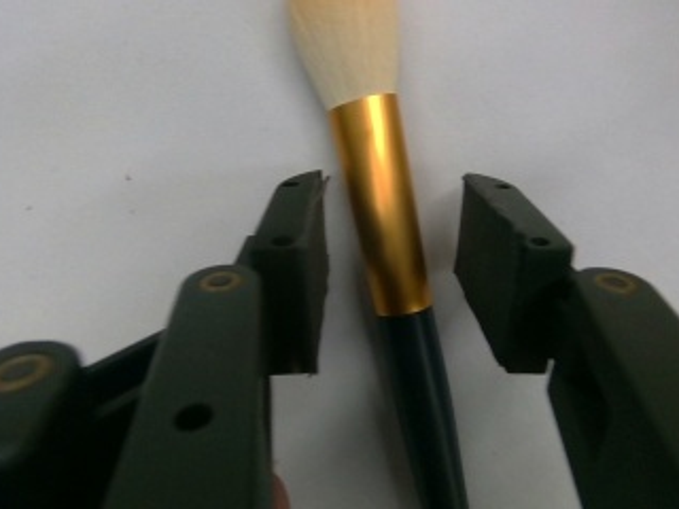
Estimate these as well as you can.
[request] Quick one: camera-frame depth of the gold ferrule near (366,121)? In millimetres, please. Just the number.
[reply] 97
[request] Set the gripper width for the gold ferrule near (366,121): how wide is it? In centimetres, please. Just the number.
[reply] 1.3
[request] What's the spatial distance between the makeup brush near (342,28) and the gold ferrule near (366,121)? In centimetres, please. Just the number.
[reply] 2.0
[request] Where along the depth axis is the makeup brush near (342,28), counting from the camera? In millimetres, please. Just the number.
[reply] 95
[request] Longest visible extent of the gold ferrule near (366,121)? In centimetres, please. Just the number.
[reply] 4.6
